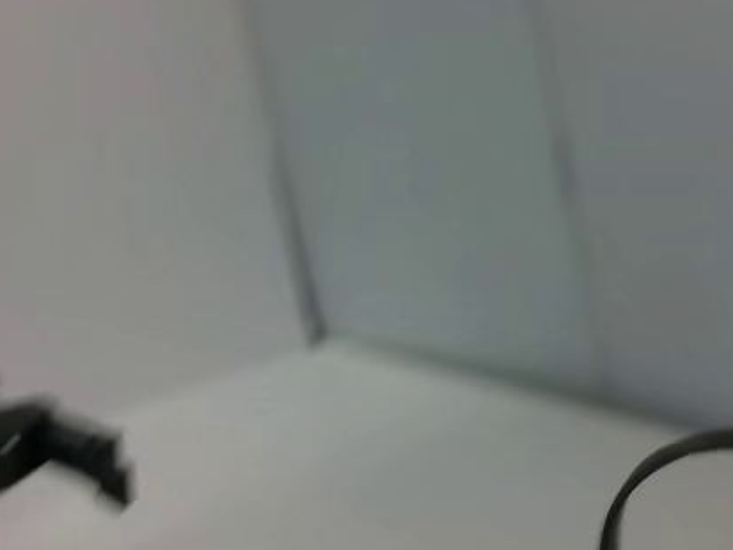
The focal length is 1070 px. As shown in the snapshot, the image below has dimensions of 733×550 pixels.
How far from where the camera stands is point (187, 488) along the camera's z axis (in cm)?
74.5

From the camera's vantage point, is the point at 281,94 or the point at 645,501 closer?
the point at 645,501

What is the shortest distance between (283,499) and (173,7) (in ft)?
1.54

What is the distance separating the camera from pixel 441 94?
0.79 metres

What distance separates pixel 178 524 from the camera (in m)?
0.69

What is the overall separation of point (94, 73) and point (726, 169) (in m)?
0.55

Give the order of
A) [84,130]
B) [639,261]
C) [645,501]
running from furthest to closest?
[84,130] → [639,261] → [645,501]

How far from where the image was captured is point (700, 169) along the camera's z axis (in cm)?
61.7

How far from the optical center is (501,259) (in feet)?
2.61

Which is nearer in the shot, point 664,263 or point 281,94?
point 664,263

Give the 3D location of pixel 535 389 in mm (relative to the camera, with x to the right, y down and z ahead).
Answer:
(127, 86, 809)

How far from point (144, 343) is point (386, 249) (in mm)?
234

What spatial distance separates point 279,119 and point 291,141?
0.97 inches

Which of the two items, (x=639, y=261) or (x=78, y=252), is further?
(x=78, y=252)

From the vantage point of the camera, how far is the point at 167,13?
944 mm

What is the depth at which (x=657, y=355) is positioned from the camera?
0.69 metres

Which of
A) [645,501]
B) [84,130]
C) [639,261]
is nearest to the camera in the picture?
[645,501]

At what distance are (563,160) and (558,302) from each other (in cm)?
10.9

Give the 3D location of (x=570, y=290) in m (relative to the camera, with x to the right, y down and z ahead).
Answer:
(0.142, 0.010, 0.743)

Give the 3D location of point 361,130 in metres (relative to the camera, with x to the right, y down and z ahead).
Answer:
(-0.004, -0.121, 0.892)

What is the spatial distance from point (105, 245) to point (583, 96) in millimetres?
456

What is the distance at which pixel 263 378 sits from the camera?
3.181 ft

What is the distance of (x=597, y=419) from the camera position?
728mm
